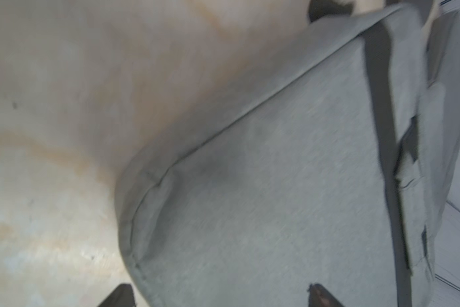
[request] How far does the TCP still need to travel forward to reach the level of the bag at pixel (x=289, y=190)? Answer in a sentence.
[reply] In the pointing direction, the distance still to close between the jaws and the bag at pixel (x=289, y=190) is 5.6cm.
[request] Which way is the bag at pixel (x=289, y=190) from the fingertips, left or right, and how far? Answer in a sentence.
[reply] Centering the tool tip on the bag at pixel (x=289, y=190) calls for a sideways translation of 5.1cm to the right.
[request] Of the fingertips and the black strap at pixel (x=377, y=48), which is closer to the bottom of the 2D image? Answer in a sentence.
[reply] The fingertips are nearer the bottom of the 2D image than the black strap at pixel (x=377, y=48).
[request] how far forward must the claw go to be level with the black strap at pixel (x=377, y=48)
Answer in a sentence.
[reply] Ignoring sideways offset, the black strap at pixel (x=377, y=48) is ahead of the fingertips along the gripper's pointing direction by 11.4cm.
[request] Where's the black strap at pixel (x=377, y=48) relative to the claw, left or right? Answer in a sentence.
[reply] To center on the black strap at pixel (x=377, y=48), the arm must translate right.
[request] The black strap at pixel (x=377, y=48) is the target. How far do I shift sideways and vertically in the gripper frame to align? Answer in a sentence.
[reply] To center the black strap at pixel (x=377, y=48) on the tool axis, the gripper moves 12.1cm to the right and 8.2cm up.
